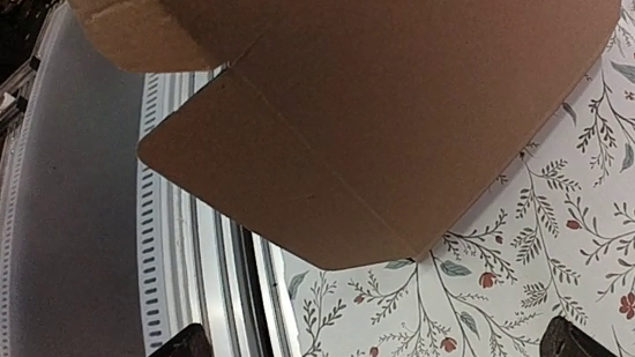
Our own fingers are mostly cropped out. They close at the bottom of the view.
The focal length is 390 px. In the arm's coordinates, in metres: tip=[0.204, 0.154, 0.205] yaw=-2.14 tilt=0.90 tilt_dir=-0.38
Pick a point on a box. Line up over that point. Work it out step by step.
Box: at (401, 21)
Going straight down, the gripper lands at: (439, 328)
Gap right in the picture ≈ 0.012 m (measured parallel to the ground, though from here the point appears left of the landing spot)
Gap up in the picture ≈ 0.103 m
Picture right, in the arm's axes = (cos(yaw), sin(yaw)) = (cos(-2.14), sin(-2.14)) = (-0.539, -0.842)
Picture up, in the arm's axes = (-sin(yaw), cos(yaw)) = (0.842, -0.539)
Move = gap right · picture right + gap up · picture up = 0.012 · (-0.539, -0.842) + 0.103 · (0.842, -0.539) = (0.080, -0.066) m
Target = tip + move = (0.204, 0.154) + (0.080, -0.066) = (0.284, 0.088) m
Length of the move = √(0.080² + (-0.066)²) = 0.104 m
Lined up before moving (within 0.02 m)? 0.104 ≥ 0.02, so no
